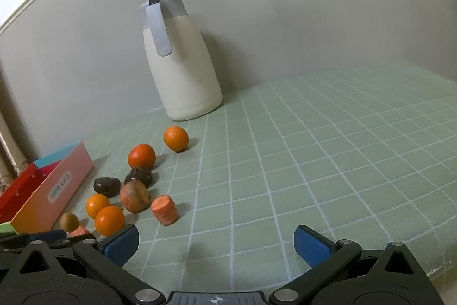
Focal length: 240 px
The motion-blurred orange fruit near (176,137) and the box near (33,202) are 23 centimetres apart.
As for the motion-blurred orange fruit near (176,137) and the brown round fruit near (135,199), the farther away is the motion-blurred orange fruit.
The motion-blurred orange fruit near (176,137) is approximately 4 centimetres in width.
